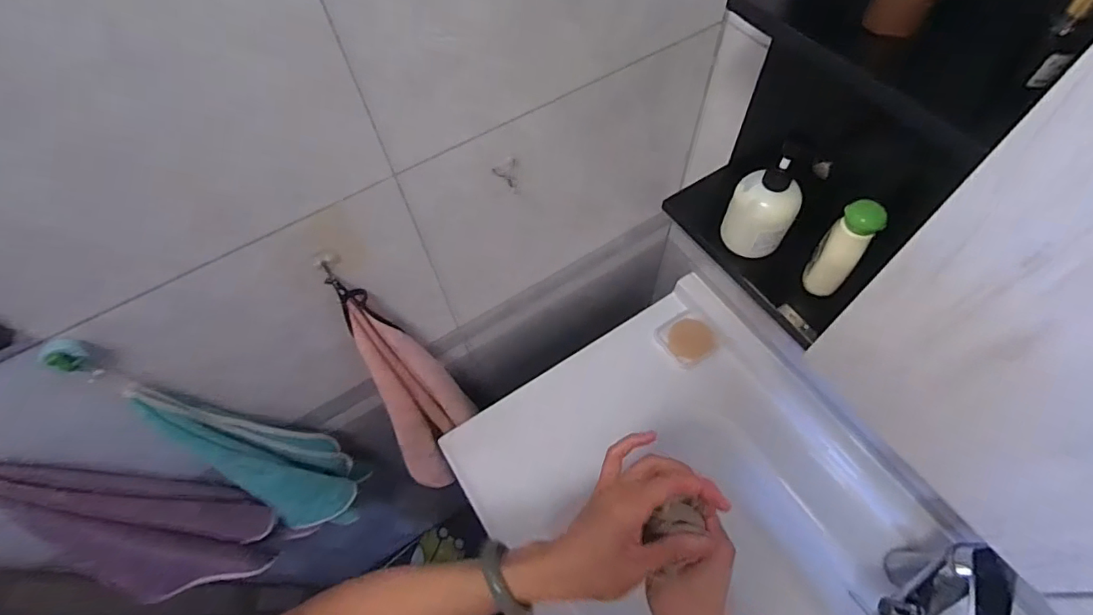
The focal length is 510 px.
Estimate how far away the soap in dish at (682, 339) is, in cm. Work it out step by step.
Edge pixels: (666, 354), (709, 323)
True size ≈ 8.6 cm
Size in the image = √((709 − 666)² + (354 − 323)²) = 53 px
Distance from the camera = focal length × true size / size in the image = 510 × 8.6 / 53 = 82.8 cm
